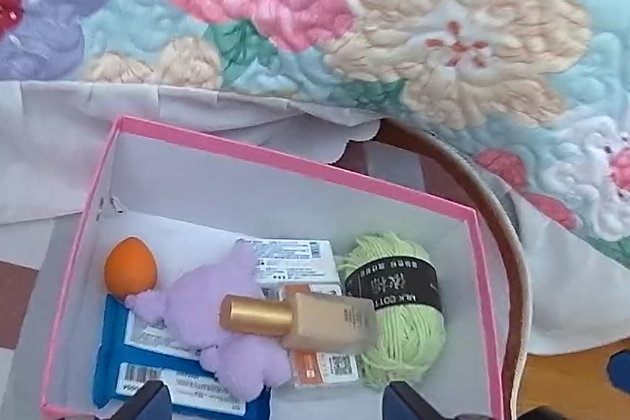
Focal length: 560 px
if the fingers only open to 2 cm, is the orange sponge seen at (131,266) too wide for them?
Yes.
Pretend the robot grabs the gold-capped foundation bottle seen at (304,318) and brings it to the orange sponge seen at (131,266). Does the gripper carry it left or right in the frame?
Left.
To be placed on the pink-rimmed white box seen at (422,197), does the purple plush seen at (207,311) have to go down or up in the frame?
Up.
